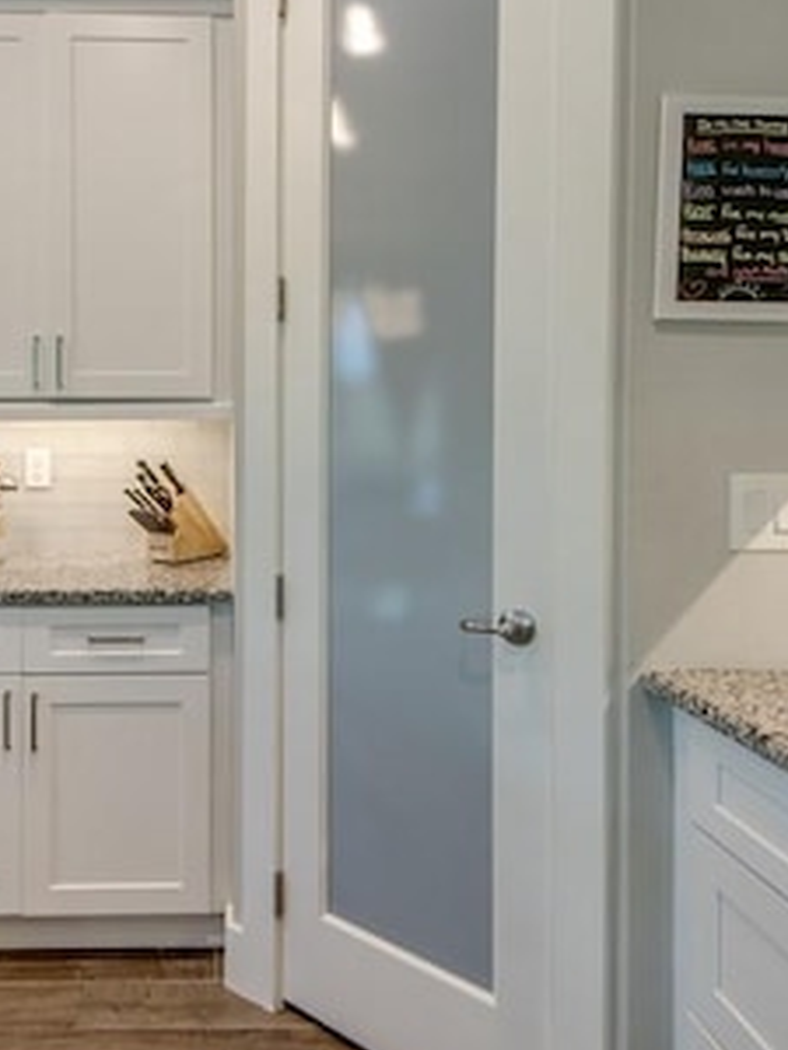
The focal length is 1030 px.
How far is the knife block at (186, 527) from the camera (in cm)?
292.4
